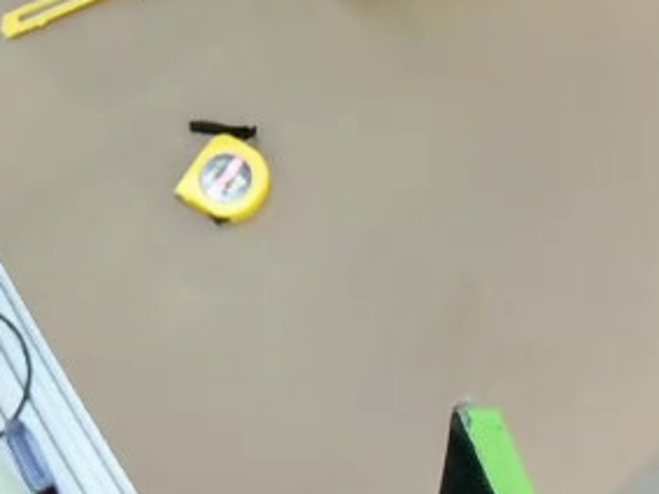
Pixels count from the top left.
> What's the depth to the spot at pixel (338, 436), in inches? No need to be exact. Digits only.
23
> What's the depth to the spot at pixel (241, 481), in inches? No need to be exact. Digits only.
23
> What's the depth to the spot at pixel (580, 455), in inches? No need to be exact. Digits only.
23
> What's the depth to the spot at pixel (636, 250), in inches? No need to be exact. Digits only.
24
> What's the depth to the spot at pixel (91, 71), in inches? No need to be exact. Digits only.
26
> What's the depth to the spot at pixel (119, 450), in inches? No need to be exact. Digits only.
23
